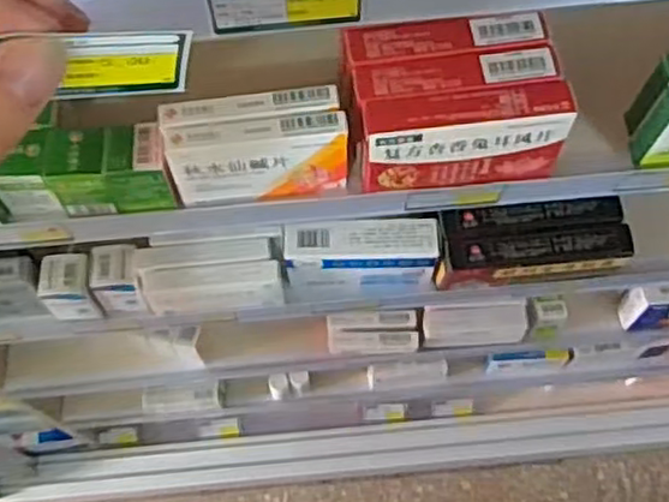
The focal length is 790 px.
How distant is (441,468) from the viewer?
1473 mm

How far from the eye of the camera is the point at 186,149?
1.635 feet

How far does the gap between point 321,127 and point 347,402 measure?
0.921 meters

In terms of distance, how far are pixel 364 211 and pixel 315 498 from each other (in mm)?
879

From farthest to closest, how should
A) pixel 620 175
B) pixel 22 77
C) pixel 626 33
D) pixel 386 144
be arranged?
pixel 626 33 → pixel 620 175 → pixel 386 144 → pixel 22 77

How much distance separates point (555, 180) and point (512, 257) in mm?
126

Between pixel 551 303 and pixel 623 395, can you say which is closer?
pixel 551 303

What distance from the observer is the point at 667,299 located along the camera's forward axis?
0.931 metres

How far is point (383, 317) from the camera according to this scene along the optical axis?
3.100 ft

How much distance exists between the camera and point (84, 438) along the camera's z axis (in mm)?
1310

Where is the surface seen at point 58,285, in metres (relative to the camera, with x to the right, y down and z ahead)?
(-0.250, 0.031, 0.705)

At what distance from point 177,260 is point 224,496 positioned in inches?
33.73

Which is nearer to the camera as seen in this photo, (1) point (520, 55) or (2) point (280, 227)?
(1) point (520, 55)

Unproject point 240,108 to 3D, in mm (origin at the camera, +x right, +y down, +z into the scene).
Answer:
(-60, -91, 502)

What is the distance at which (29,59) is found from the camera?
20.2 cm

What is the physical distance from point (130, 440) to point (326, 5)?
1.148 metres

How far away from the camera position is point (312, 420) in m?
1.362

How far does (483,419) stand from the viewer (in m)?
1.442

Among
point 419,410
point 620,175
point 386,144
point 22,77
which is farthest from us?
point 419,410

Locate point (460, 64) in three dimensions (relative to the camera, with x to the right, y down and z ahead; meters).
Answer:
(0.081, -0.121, 0.513)

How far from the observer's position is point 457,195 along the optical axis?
0.570 metres

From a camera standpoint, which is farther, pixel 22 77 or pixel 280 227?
pixel 280 227

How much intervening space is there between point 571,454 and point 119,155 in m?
1.215
